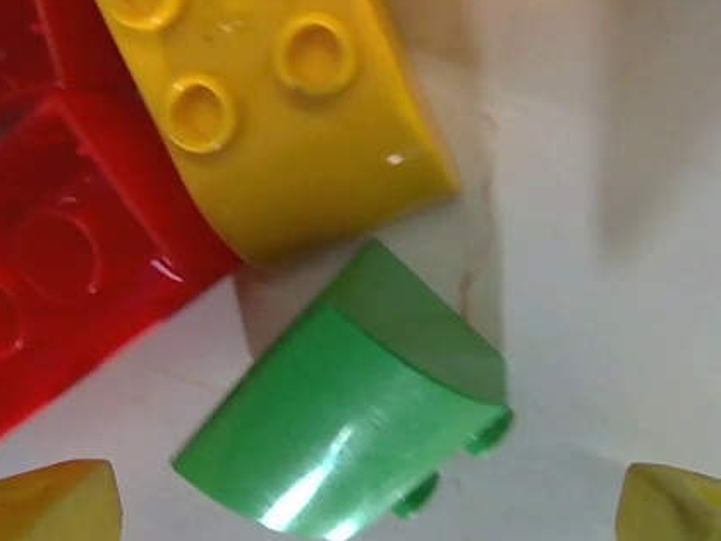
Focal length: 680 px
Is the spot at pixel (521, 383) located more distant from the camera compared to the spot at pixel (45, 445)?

No.

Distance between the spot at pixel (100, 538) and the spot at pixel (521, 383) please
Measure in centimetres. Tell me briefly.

6.5 centimetres

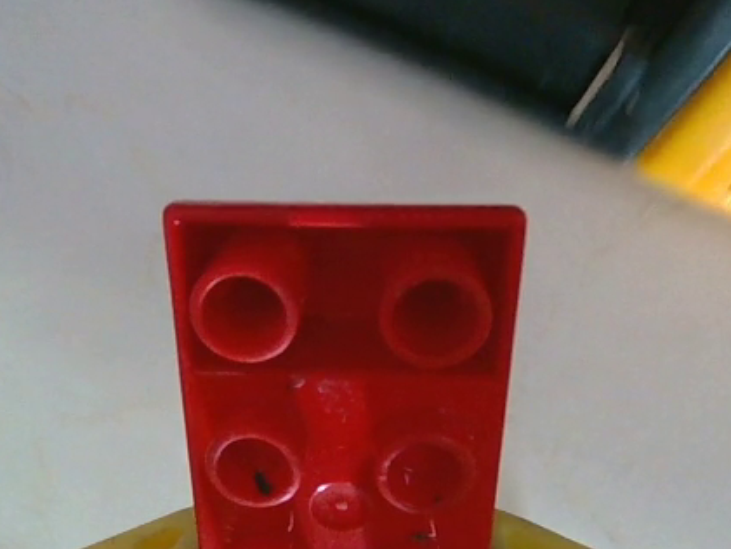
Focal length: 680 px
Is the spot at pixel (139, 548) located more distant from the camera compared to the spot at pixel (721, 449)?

No.

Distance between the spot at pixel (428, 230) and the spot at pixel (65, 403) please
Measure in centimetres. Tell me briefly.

16.9 centimetres

